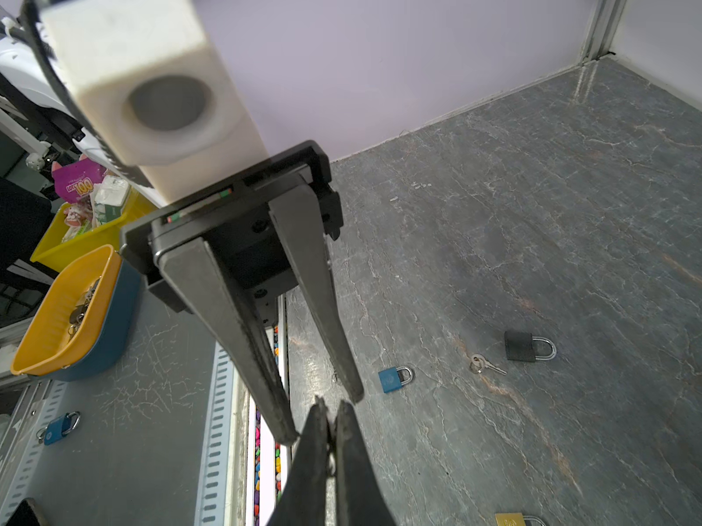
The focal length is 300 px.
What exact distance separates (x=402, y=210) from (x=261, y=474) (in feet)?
1.440

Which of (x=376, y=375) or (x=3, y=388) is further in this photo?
(x=3, y=388)

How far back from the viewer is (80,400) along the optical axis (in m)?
0.515

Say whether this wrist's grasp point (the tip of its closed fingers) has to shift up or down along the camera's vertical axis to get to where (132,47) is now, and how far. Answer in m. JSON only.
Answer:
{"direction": "up", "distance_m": 0.088}

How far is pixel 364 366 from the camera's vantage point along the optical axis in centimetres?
42.1

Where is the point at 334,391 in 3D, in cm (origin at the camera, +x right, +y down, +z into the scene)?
(-2.4, 16.6, 41.3)

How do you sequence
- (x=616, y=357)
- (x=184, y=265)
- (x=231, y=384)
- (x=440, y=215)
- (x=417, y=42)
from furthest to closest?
1. (x=417, y=42)
2. (x=440, y=215)
3. (x=231, y=384)
4. (x=616, y=357)
5. (x=184, y=265)

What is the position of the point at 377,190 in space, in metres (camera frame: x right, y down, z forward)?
(0.051, -0.138, 0.593)

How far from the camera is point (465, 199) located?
526mm

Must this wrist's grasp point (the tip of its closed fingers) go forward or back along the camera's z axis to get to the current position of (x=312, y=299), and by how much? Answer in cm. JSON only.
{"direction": "forward", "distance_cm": 2.0}

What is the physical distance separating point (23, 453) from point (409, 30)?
1004mm

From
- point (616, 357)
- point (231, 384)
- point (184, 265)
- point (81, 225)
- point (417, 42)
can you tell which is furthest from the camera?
point (81, 225)

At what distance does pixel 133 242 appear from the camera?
0.124m

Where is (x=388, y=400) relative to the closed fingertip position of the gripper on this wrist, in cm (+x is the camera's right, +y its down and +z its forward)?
(5.5, 11.8, 29.6)

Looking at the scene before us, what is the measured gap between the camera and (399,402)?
1.270ft

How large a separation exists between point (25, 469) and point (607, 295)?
921mm

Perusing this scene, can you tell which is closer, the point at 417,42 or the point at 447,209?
the point at 447,209

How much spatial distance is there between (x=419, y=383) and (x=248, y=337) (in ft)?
1.086

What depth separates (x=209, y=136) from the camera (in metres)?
0.083

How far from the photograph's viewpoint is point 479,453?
34.2 cm

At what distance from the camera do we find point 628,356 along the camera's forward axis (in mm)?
355

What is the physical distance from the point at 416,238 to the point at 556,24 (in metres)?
0.511

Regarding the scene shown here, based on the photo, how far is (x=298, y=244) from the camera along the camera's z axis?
122 mm

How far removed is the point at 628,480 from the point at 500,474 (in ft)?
0.354

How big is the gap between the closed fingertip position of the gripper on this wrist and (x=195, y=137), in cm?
9.0

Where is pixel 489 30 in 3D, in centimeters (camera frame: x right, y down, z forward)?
(26.6, -42.4, 58.3)

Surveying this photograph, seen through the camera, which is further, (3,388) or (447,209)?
(3,388)
